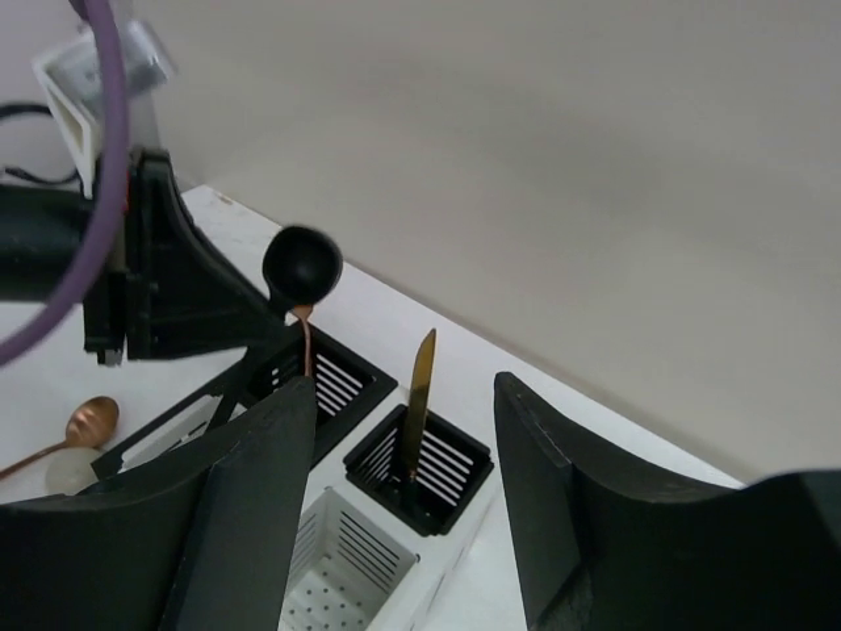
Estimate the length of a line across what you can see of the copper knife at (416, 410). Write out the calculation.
Actual size: about 10.8 cm
Opposite edges: (407, 469), (429, 331)
Size in the image = sqrt((429 - 407)^2 + (469 - 331)^2) = 140 px
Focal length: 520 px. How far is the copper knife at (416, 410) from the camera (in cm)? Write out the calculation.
Depth = focal length * actual size / size in the image = 520 * 10.8 / 140 = 40.1 cm
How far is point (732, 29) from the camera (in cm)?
36.8
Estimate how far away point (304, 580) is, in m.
0.394
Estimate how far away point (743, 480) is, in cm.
56.4
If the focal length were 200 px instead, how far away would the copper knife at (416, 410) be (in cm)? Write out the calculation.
Depth = focal length * actual size / size in the image = 200 * 10.8 / 140 = 15.4 cm
